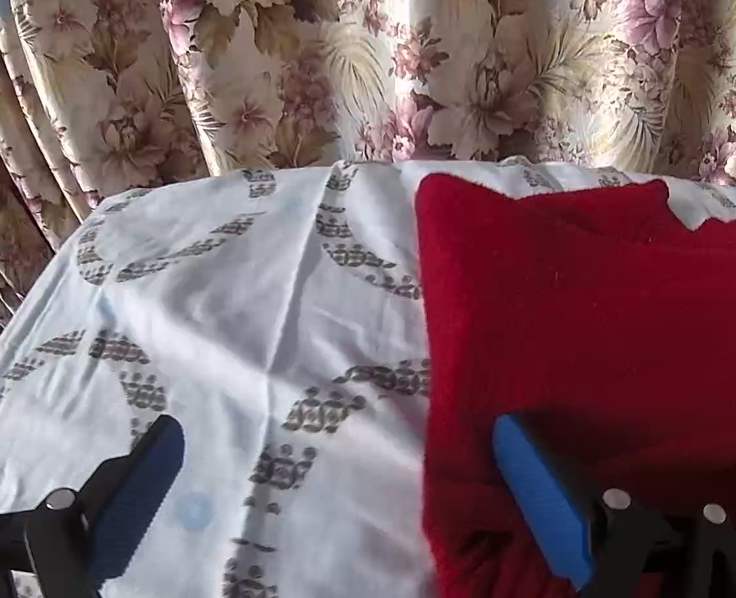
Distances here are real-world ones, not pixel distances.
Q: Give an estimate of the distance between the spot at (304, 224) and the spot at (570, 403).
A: 183 mm.
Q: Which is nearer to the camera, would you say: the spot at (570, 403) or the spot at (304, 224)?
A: The spot at (570, 403).
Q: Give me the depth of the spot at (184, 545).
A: 118 mm.
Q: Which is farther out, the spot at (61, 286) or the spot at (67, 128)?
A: The spot at (67, 128).
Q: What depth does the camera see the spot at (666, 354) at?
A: 123 mm.
